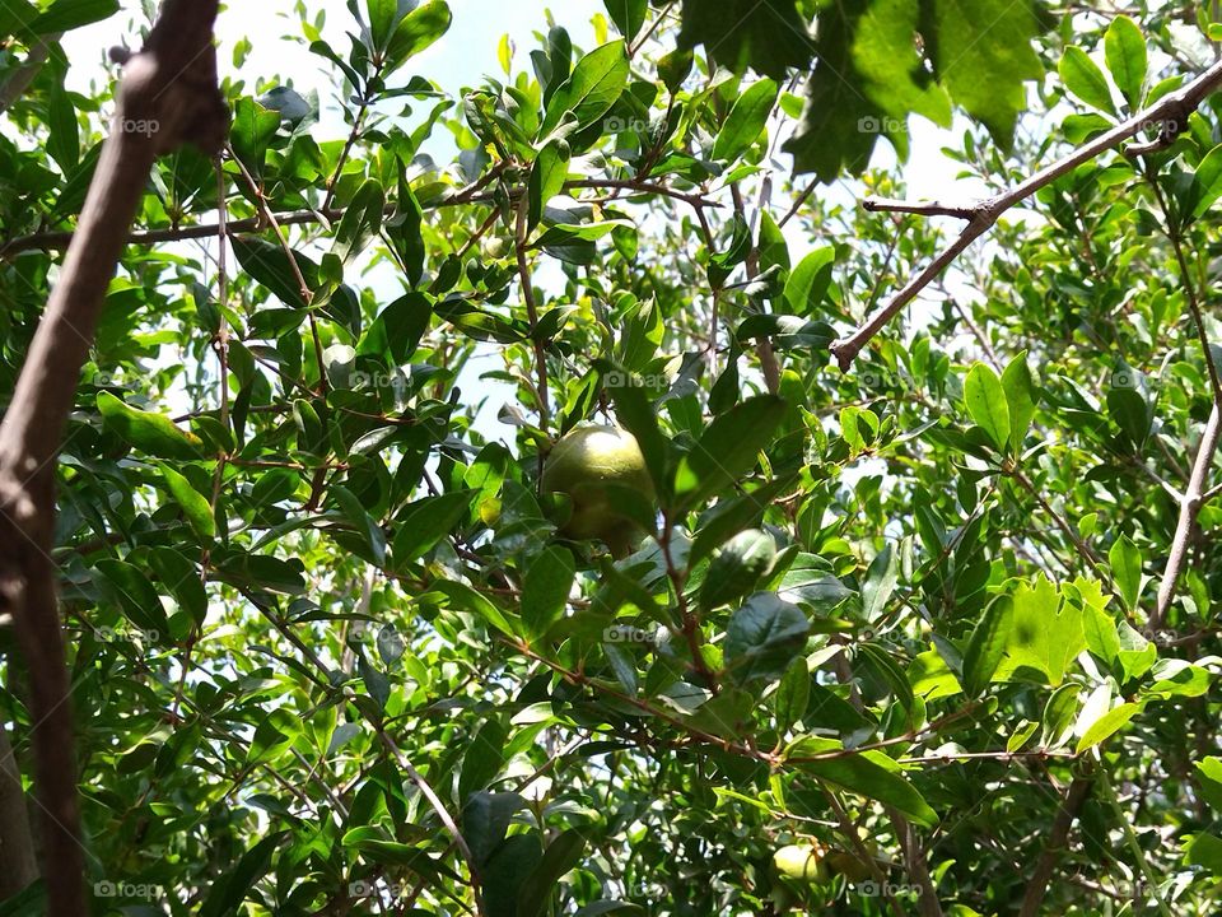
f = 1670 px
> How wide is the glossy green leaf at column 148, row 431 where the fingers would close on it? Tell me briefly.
I'd say 20 millimeters.
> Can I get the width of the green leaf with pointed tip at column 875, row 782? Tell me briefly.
About 19 millimeters, judging by the image.
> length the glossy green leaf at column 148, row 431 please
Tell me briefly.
Best guess, 59 millimeters.
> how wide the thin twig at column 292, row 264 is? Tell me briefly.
About 3 millimeters across.
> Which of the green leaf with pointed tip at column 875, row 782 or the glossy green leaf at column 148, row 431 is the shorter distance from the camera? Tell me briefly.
The green leaf with pointed tip is closer to the camera.
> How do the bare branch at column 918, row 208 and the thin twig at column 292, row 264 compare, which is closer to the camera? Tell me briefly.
The bare branch is closest.
